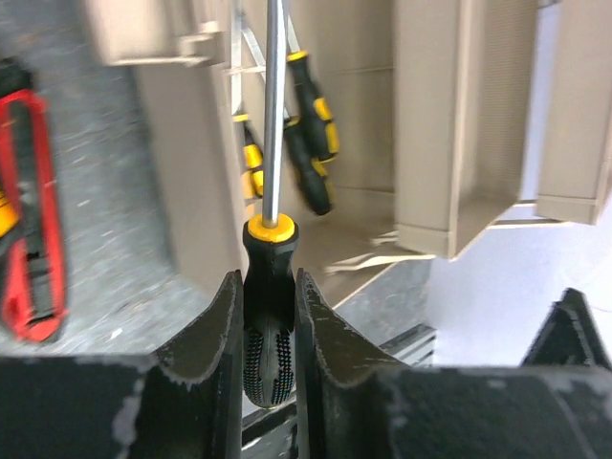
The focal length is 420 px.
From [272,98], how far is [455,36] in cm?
17.5

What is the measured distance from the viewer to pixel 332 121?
387 mm

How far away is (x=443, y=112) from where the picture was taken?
271mm

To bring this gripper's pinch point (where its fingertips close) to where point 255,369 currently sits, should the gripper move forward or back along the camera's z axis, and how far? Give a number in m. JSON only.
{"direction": "back", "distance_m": 0.022}

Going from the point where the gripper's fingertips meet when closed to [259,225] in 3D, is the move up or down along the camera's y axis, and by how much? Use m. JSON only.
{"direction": "up", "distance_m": 0.020}

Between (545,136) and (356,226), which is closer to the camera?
(545,136)

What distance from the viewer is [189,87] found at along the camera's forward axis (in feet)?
0.70

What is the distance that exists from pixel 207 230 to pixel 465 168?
0.27 m

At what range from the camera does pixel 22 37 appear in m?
0.21

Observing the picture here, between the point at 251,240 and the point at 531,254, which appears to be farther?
the point at 531,254

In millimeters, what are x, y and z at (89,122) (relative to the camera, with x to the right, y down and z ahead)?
(-135, -66, 248)

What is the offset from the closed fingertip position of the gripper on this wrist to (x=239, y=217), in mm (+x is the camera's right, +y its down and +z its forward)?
(-23, -25, 69)

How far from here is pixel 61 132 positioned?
0.24 m

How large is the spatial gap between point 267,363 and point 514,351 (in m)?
0.70

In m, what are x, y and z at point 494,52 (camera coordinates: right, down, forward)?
(0.166, -0.157, 0.378)

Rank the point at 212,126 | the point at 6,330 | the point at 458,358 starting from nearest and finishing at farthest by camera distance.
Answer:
the point at 212,126 → the point at 6,330 → the point at 458,358

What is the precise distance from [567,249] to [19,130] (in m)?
0.70

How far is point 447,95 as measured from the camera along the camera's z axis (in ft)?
0.87

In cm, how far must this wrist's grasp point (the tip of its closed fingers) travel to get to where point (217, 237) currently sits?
10.3

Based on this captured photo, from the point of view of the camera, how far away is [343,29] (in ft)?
1.20

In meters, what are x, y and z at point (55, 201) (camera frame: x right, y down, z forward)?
(-0.143, -0.016, 0.227)

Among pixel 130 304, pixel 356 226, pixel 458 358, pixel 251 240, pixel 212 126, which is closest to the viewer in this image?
pixel 251 240

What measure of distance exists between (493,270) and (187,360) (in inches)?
28.53

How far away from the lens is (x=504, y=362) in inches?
28.25

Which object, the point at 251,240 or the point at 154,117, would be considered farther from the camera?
the point at 154,117

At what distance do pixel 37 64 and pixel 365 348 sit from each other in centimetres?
24.3

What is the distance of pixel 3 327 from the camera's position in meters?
0.23
